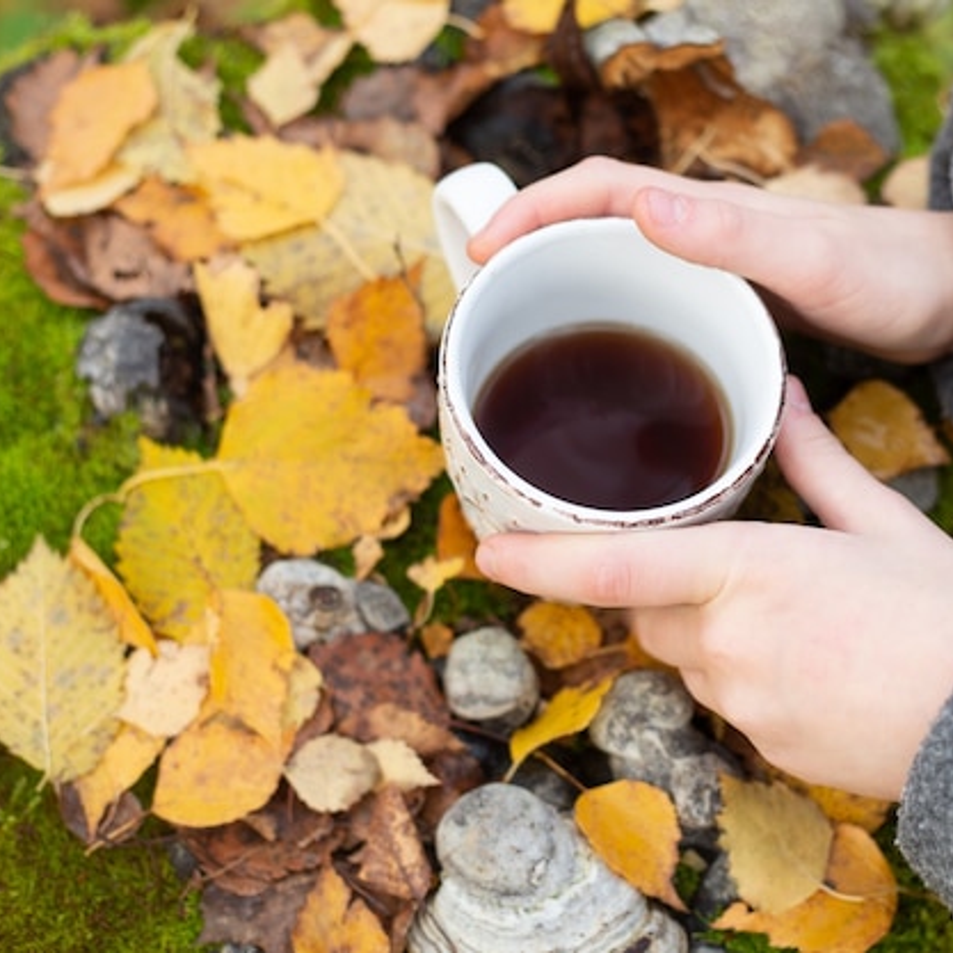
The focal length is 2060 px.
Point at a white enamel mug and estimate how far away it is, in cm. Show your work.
Location: (590, 300)
Endpoints: (444, 254), (773, 442)
Apparent span = sqrt((773 - 444)^2 + (442 - 254)^2) = 379 px
True span: about 10.0 cm
Distance = focal length * true span / apparent span = 2060 * 10.0 / 379 = 54.4 cm
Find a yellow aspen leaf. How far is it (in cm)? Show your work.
Location: (321, 460)
Endpoints: (222, 444), (435, 476)
Apparent span = sqrt((435 - 222)^2 + (476 - 444)^2) = 215 px
True span: about 6.1 cm
Distance = focal length * true span / apparent span = 2060 * 6.1 / 215 = 58.4 cm
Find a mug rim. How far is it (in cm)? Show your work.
Location: (556, 501)
Endpoints: (446, 332), (766, 460)
Apparent span = sqrt((766 - 446)^2 + (460 - 332)^2) = 345 px
True span: about 8.4 cm
Distance = focal length * true span / apparent span = 2060 * 8.4 / 345 = 50.2 cm
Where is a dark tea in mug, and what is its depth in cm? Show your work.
Location: (606, 419)
Endpoints: (476, 398), (727, 439)
Apparent span = sqrt((727 - 476)^2 + (439 - 398)^2) = 254 px
True span: about 7.0 cm
Distance = focal length * true span / apparent span = 2060 * 7.0 / 254 = 56.8 cm
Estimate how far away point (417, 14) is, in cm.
64.6
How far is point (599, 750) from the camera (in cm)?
56.7
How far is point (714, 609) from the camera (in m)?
0.529
